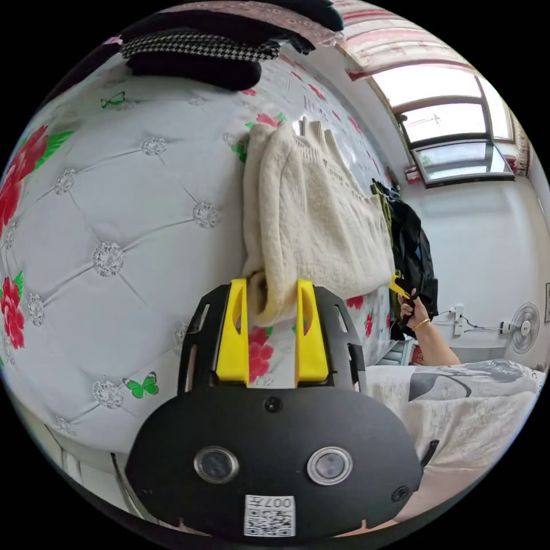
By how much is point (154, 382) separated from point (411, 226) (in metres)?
1.152

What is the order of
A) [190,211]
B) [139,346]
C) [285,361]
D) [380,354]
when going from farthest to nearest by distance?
1. [380,354]
2. [285,361]
3. [190,211]
4. [139,346]

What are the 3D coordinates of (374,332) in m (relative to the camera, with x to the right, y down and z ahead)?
(0.401, 0.213, 0.564)

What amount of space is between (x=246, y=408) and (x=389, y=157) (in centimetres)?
250.5

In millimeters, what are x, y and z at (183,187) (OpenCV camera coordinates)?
(-117, -116, 163)

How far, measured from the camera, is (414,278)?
735 millimetres

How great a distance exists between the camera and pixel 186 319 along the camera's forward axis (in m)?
0.167

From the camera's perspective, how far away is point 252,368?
0.702ft

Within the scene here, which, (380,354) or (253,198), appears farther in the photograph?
(380,354)

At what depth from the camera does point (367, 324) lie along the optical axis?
1.647 ft

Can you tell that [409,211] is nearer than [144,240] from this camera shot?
No

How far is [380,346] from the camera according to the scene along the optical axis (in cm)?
62.4

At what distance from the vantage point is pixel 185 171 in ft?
0.539

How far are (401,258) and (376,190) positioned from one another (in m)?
0.403

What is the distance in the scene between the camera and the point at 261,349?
23.3 cm

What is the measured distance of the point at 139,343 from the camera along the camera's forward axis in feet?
0.411

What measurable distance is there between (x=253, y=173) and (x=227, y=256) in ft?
0.408

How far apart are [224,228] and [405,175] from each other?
2.671 m

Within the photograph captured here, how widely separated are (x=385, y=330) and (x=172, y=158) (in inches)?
38.11

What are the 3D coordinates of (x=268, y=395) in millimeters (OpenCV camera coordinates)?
(-3, 42, 49)

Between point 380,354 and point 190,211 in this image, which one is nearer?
point 190,211

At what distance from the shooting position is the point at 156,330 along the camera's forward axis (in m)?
0.141

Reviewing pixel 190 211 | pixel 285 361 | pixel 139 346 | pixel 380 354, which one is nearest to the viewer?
pixel 139 346
